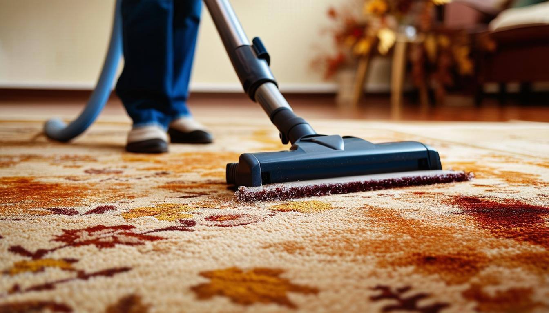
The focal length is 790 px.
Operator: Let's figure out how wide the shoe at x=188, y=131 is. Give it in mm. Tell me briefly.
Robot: The breadth of the shoe at x=188, y=131 is about 80 mm.
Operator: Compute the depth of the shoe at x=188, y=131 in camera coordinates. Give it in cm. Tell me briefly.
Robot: The shoe at x=188, y=131 lies at roughly 237.2 cm from the camera.
